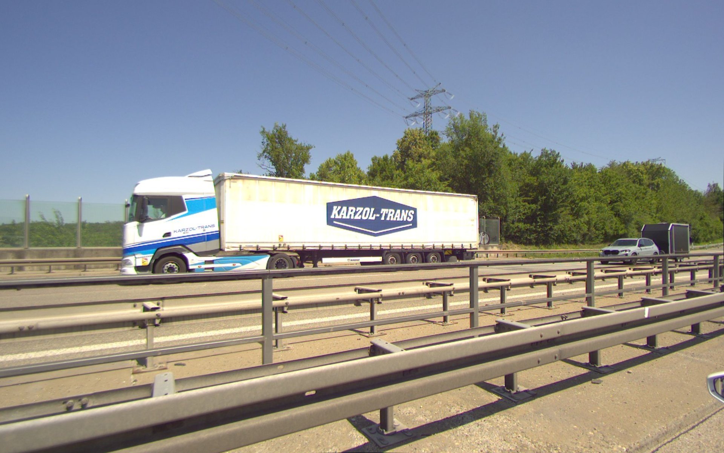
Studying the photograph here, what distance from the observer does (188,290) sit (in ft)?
33.1

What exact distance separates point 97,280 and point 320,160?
43076mm

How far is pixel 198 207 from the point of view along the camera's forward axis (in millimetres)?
13387

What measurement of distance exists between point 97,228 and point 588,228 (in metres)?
54.1

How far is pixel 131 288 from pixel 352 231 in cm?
881

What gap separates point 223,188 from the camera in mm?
14044

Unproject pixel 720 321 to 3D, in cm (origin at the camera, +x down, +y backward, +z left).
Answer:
(138, -574, -549)

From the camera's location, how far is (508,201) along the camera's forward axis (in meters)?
38.9

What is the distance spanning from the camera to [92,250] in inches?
750

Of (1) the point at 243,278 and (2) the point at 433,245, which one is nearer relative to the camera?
(1) the point at 243,278

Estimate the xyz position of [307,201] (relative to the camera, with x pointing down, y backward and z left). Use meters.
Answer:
(-1.14, -15.75, 2.41)

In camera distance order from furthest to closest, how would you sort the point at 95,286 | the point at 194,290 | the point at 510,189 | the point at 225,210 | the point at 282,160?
1. the point at 282,160
2. the point at 510,189
3. the point at 225,210
4. the point at 95,286
5. the point at 194,290

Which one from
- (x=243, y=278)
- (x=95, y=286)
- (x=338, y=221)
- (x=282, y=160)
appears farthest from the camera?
(x=282, y=160)

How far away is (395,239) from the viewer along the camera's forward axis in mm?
17974

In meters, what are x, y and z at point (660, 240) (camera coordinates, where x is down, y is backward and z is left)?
(0.77, -25.84, -20.57)

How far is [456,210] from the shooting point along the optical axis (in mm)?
20193

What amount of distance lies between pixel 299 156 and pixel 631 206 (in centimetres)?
5052

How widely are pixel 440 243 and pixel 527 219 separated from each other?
26891 mm

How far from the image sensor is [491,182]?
37632 mm

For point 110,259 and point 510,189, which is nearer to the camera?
point 110,259

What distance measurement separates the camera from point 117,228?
64.9 ft

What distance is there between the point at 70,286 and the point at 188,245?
353 cm

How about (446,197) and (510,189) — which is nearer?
(446,197)
